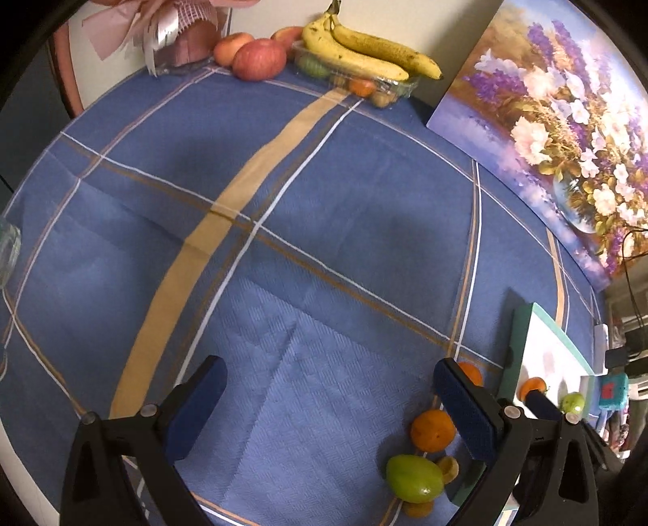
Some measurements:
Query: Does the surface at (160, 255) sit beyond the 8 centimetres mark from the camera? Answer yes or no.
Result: yes
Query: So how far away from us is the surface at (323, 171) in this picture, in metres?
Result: ~0.214 metres
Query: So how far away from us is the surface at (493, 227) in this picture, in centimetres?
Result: ~25.3 centimetres
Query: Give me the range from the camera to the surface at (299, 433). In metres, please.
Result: ~0.145 metres
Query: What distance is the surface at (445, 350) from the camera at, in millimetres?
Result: ~189 millimetres
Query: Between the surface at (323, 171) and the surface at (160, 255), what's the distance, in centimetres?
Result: ~15.9 centimetres
